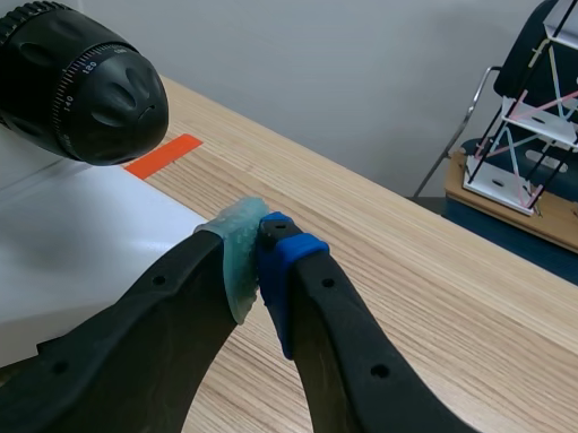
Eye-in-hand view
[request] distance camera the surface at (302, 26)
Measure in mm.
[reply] 1095
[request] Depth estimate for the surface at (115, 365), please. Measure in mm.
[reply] 69
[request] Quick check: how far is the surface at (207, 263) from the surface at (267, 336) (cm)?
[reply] 17.3
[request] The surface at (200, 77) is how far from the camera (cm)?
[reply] 117.3
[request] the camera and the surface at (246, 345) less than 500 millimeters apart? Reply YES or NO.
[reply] YES.
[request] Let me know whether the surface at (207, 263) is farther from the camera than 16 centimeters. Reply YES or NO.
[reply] NO.
